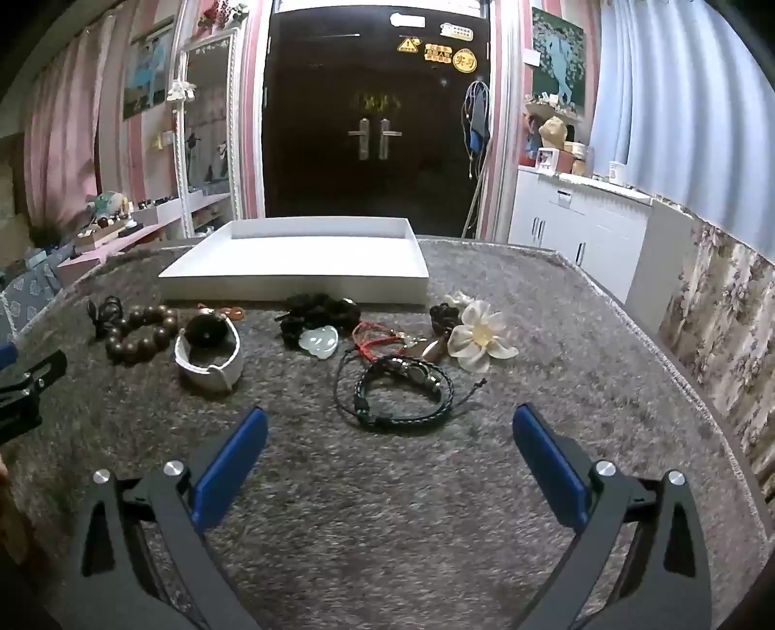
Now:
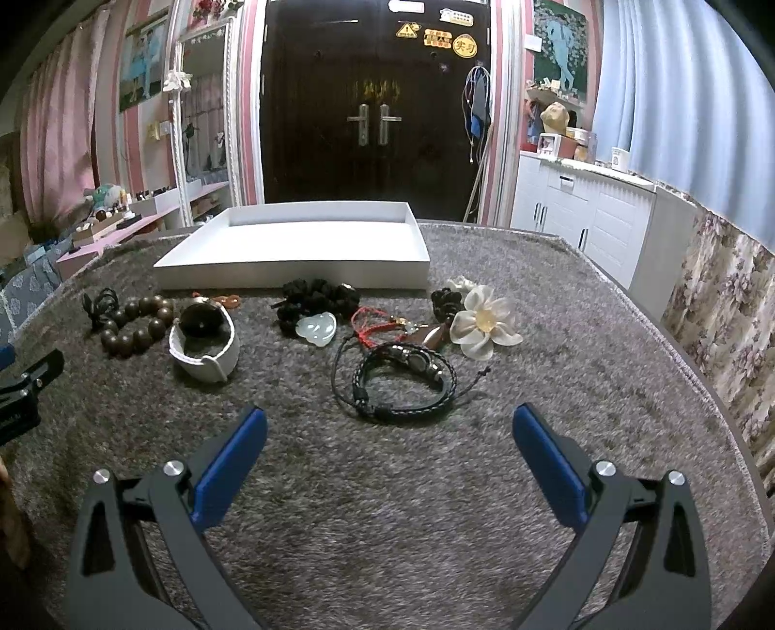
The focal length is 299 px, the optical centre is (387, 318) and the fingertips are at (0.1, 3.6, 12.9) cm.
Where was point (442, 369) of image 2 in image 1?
[440, 381]
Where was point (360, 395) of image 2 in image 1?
[361, 405]
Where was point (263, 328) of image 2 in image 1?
[267, 340]
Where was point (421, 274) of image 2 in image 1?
[420, 289]
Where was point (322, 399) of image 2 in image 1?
[325, 408]
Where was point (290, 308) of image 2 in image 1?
[294, 321]
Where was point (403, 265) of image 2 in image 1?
[402, 281]
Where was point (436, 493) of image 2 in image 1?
[434, 497]
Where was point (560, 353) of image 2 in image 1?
[555, 365]
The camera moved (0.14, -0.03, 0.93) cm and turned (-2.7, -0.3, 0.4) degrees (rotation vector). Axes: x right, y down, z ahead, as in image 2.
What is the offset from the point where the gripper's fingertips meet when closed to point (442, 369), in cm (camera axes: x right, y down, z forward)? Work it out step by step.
Match in image 1: (440, 381)
Lens distortion: small
Without the rotation = (440, 381) rotated by (2.7, 0.3, -0.4) degrees = (442, 366)
Shift in y = 366 - 369 = -3 px, too small to triangulate
Estimated depth ≈ 20.3 cm
Right of the camera ≈ 3.8 cm
Down from the camera ≈ 3.6 cm
Offset = (right, down, depth) - fingertips = (3.8, 3.6, 20.3) - (0.1, 3.6, 12.9) = (3.7, 0.0, 7.4) cm
Between the fingers? no
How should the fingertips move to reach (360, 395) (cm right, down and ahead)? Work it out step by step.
Match in image 1: (361, 405)
Lens distortion: small
Without the rotation = (361, 405) rotated by (2.7, 0.3, -0.4) degrees = (363, 390)
Shift in y = 390 - 395 = -5 px, too small to triangulate
Estimated depth ≈ 18.5 cm
Right of the camera = (x - centre x) * depth / focal length = (360 - 387) * 18.5 / 299 = -1.7 cm
Down from the camera = (y - centre y) * depth / focal length = (395 - 318) * 18.5 / 299 = 4.8 cm
Offset = (right, down, depth) - fingertips = (-1.7, 4.8, 18.5) - (0.1, 3.6, 12.9) = (-1.8, 1.2, 5.6) cm
Between the fingers? no
